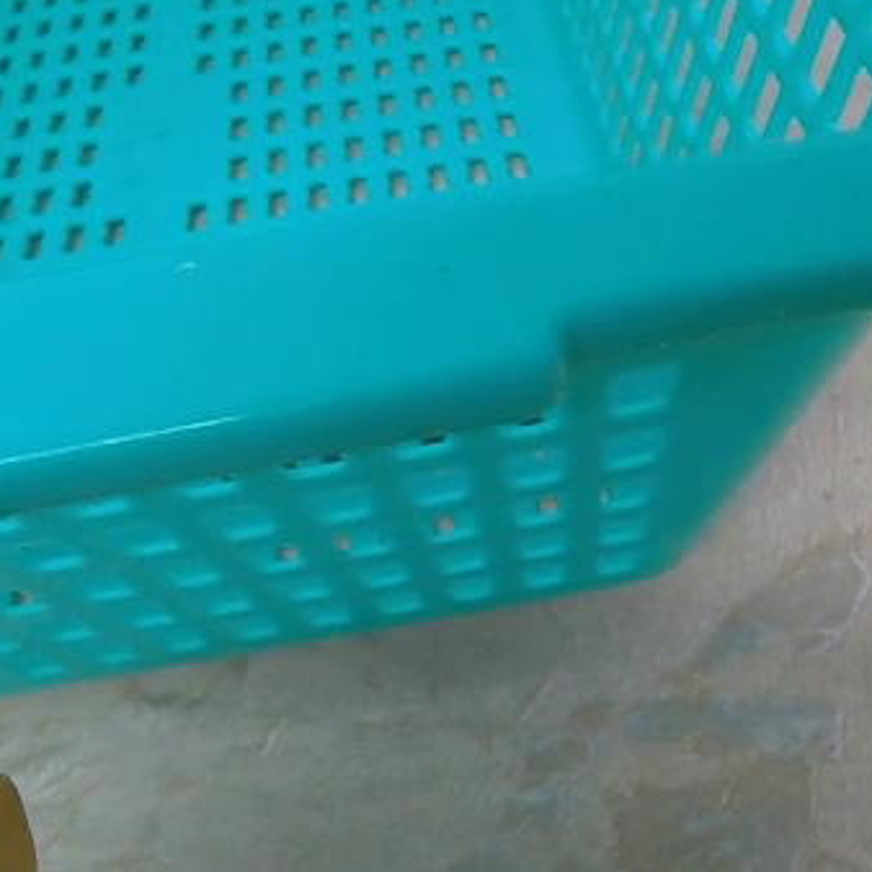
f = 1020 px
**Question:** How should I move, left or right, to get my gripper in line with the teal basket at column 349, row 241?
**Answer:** left

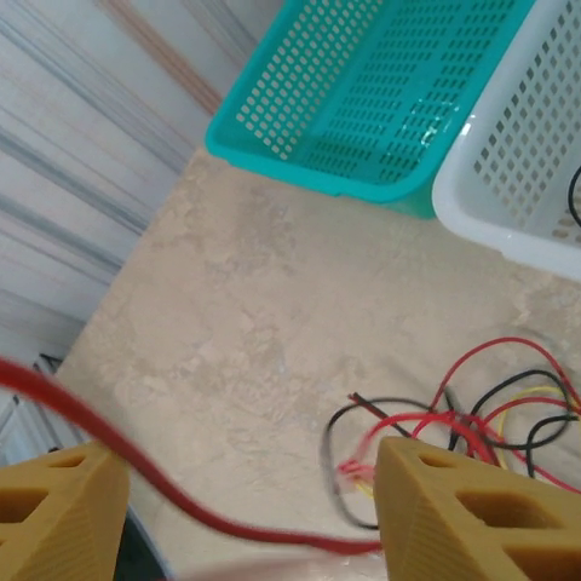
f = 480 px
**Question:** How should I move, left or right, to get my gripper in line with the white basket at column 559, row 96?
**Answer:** right

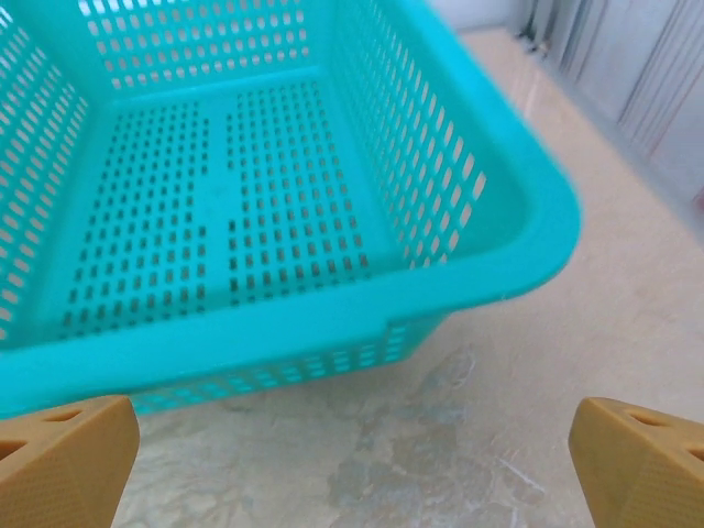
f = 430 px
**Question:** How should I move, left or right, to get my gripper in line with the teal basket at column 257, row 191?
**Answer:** left

